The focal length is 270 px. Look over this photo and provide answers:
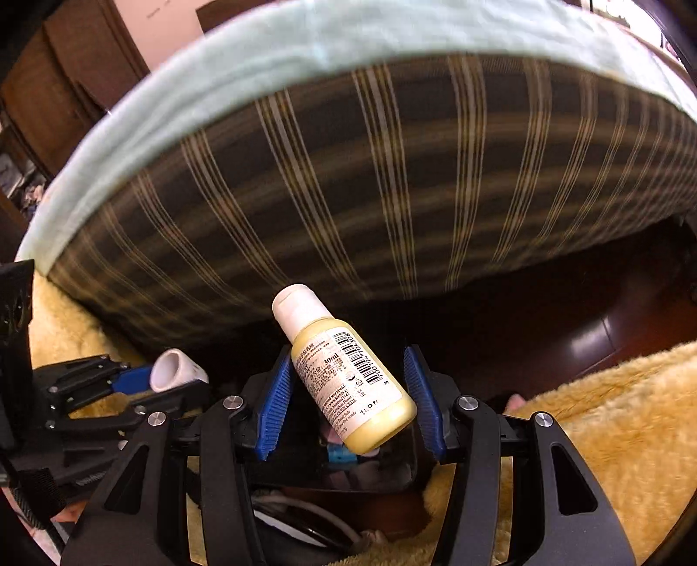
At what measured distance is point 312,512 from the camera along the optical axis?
0.310 meters

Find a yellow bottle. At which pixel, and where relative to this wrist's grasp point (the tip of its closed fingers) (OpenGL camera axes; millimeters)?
[348,374], offset (-1, 5, 37)

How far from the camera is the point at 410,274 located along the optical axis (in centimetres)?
18.8

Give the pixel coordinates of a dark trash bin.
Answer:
(304,469)

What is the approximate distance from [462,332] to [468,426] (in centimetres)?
34.8

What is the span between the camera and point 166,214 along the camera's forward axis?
0.113 m

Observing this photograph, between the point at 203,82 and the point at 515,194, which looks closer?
the point at 203,82

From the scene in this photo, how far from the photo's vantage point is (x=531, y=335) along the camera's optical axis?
359 millimetres

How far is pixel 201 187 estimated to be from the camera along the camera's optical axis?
0.347 feet

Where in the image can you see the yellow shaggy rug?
(610, 413)

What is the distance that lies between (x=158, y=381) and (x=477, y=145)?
0.223 metres

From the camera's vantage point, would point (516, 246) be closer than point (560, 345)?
Yes

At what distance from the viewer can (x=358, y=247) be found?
15.3 cm

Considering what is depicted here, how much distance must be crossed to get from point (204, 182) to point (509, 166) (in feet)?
0.492

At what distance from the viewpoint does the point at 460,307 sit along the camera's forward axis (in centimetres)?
39.9

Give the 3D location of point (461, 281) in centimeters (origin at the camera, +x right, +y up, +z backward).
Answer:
(9.8, 0.5, -21.5)

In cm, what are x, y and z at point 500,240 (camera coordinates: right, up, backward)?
(10.7, 3.2, -16.4)

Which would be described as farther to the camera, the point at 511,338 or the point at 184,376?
the point at 511,338

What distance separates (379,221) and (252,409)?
107 mm

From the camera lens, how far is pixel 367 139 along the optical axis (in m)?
0.098
